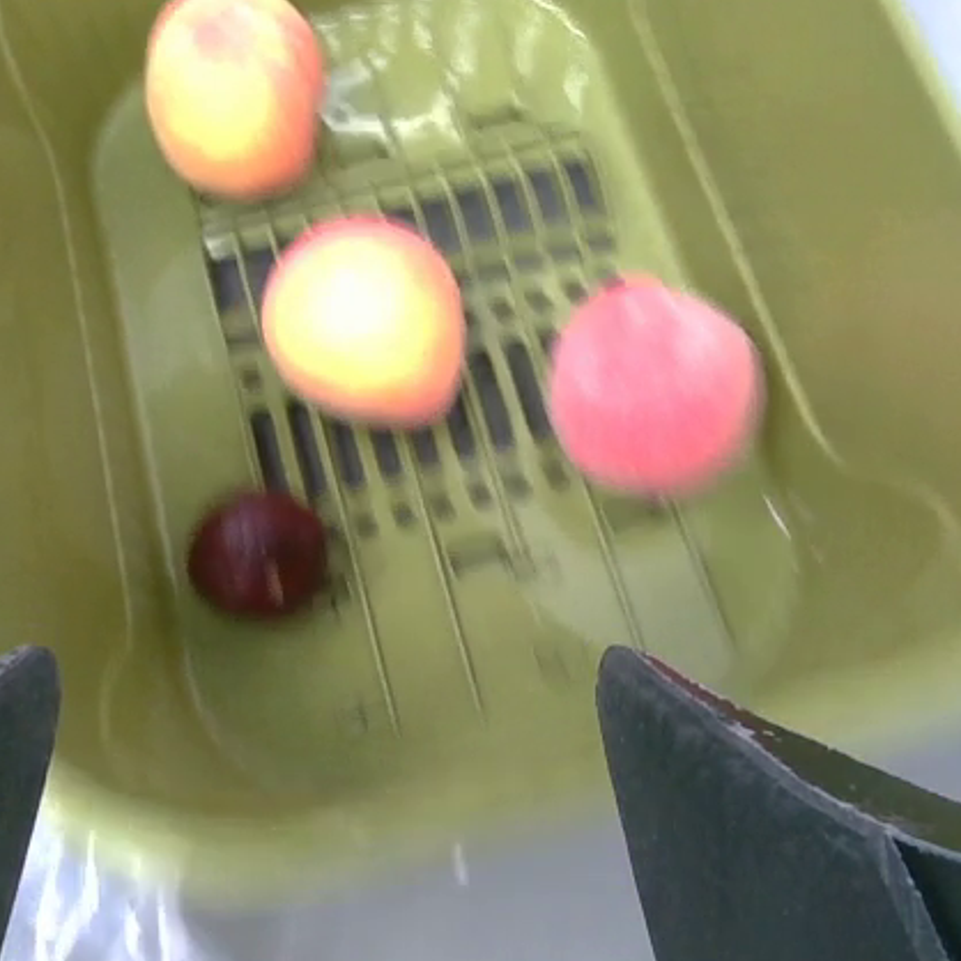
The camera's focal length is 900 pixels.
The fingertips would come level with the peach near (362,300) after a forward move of 18.5 cm.
